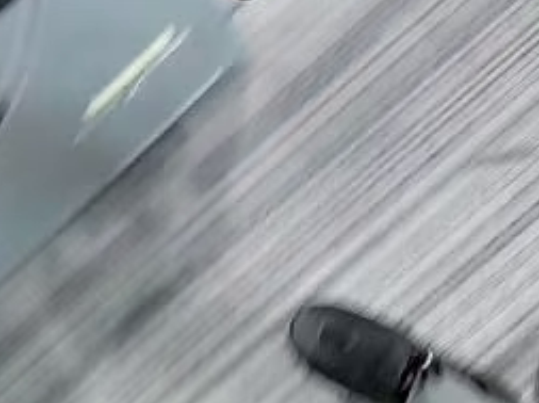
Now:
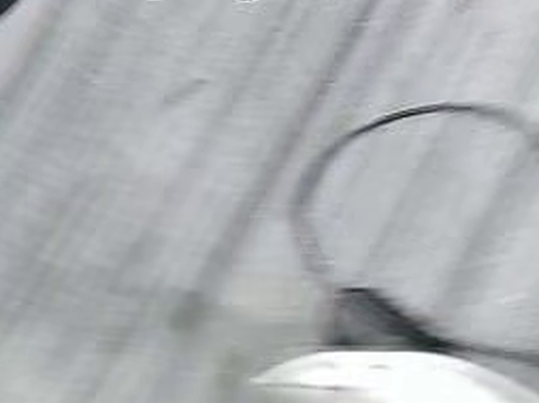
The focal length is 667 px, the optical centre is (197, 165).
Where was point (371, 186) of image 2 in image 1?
out of view
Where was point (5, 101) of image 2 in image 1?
[287, 114]
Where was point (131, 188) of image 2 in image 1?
[409, 253]
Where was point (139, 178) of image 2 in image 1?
[422, 244]
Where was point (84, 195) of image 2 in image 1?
[352, 242]
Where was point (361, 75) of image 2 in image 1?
out of view
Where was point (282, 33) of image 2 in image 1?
out of view
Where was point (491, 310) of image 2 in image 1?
out of view
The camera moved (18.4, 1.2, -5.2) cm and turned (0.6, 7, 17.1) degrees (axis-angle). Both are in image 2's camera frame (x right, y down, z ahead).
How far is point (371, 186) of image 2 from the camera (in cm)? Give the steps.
In image 1: out of view, so can't triangulate
Estimated depth: about 58.1 cm
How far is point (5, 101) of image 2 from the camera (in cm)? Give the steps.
In image 1: (287, 114)
Lens distortion: small
Corrected for the turn = (287, 114) rotated by (-0.6, -7, -17.1) degrees = (188, 109)
Shift in x = 188 - 5 = 183 px
Pixels from centre = 188 - 197 = -9 px
Depth = (focal length * move right - pixels from centre * move ahead) / shift = (667 * 18.4 - (-9) * (-5.2)) / 183 = (12272.8 - 46.8) / 183 = 12226 / 183 = 66.8 cm
